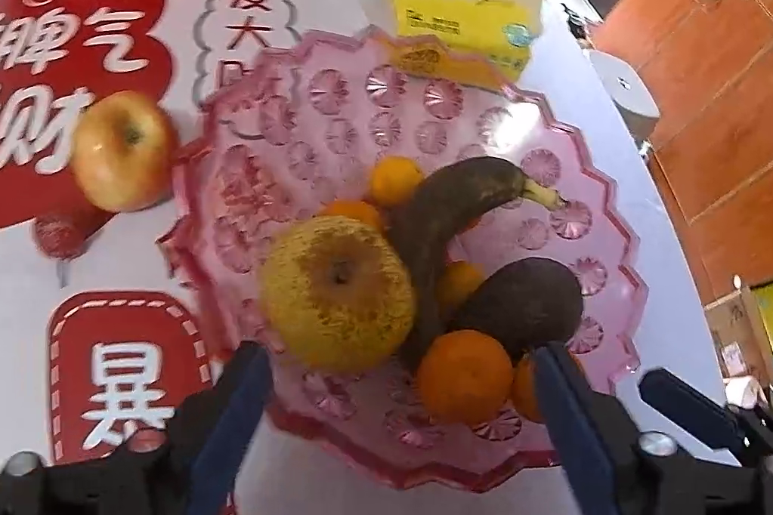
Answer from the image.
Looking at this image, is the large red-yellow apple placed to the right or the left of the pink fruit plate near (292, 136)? left
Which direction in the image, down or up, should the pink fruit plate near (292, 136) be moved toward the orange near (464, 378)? down
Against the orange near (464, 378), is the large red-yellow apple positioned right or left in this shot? left
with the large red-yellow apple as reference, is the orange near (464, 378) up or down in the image down
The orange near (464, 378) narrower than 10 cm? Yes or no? yes
